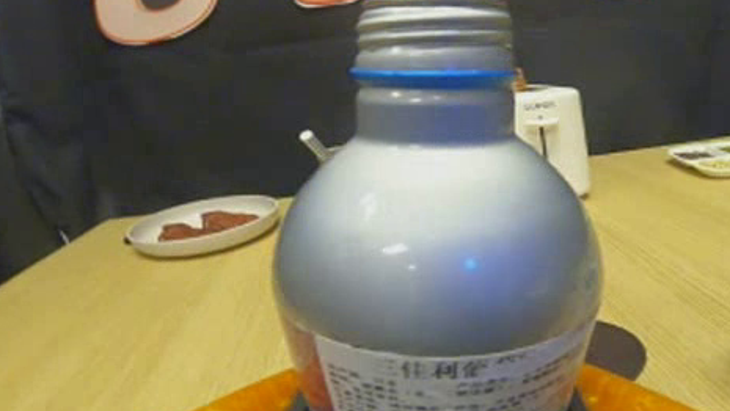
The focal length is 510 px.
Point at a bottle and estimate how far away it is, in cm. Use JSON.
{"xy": [434, 267], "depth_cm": 7.6}
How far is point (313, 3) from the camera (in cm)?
68.7
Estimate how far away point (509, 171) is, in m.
0.084
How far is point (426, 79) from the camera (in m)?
0.080
